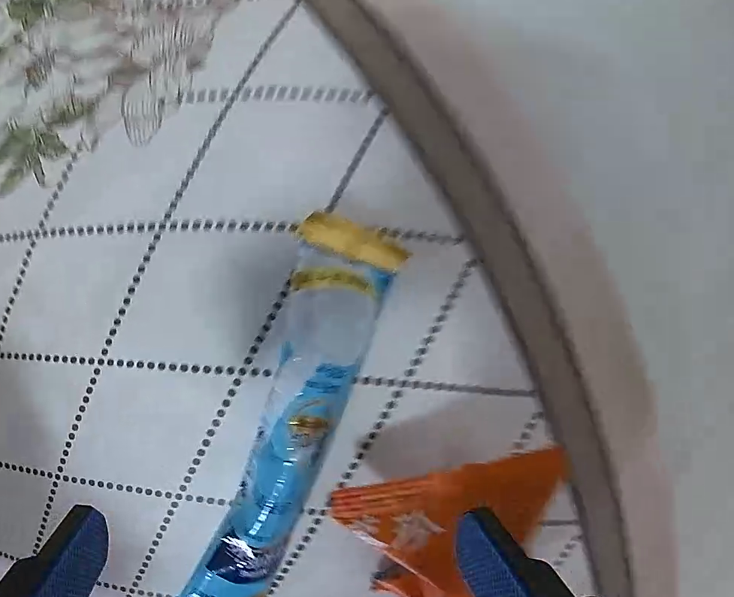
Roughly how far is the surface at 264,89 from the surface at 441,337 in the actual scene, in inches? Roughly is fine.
5 in

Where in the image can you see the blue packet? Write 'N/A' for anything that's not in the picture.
299,428

